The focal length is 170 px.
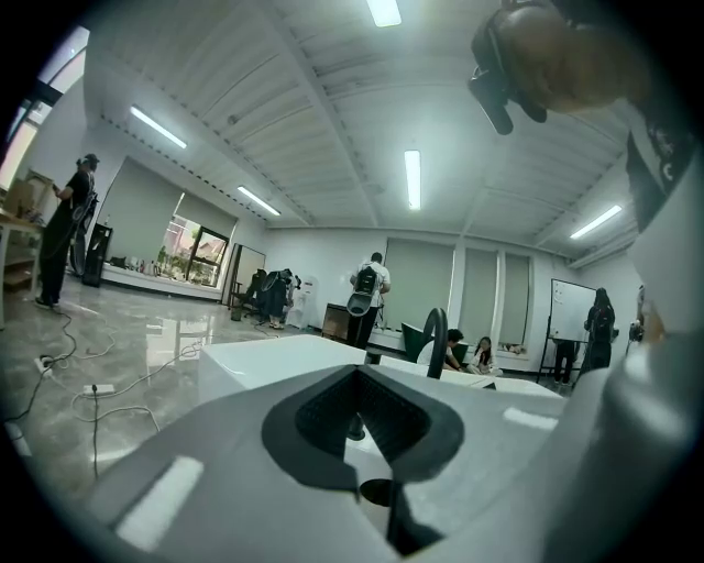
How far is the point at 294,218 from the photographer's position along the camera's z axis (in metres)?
4.58

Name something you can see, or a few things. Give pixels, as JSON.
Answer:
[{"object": "whiteboard", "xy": [569, 308]}]

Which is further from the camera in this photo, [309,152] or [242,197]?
[242,197]

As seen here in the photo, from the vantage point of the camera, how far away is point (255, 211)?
4421 millimetres

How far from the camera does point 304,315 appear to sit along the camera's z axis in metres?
3.87

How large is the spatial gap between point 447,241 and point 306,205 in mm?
3480

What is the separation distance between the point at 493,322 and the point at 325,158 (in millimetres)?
4595

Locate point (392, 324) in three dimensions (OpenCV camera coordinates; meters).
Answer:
(0.866, 0.998, 3.664)

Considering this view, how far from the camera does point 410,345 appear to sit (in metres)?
2.80

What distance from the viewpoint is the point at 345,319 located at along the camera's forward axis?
3.38 m

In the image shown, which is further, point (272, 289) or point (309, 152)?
point (272, 289)

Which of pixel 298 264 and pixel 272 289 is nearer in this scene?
pixel 272 289

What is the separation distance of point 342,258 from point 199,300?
13.194 feet

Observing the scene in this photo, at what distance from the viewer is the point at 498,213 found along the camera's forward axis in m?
2.42

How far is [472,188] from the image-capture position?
6.967ft

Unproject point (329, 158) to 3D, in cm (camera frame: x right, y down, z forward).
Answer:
(-39.0, -193.7, 225.4)

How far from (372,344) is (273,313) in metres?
2.20

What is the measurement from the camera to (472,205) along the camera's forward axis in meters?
2.43
